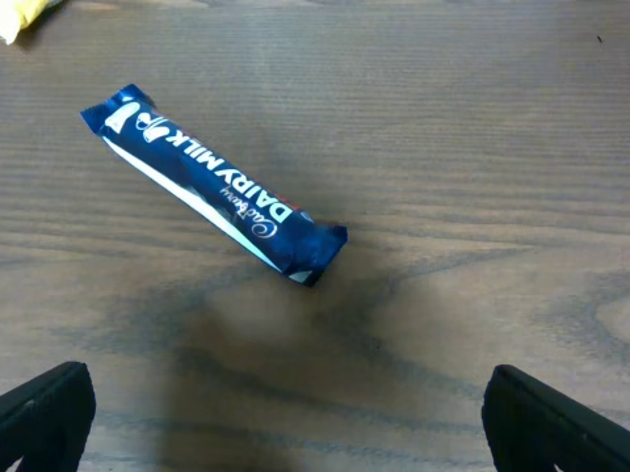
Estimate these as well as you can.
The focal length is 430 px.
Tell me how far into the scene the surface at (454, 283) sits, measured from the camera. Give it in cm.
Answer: 21.1
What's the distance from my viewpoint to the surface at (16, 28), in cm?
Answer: 23.9
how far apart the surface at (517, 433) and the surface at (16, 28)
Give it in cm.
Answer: 31.1
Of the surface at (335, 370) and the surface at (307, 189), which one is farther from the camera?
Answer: surface at (307, 189)
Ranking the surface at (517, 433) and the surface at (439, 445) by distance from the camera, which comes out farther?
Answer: surface at (439, 445)
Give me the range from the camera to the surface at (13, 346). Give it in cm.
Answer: 18.3
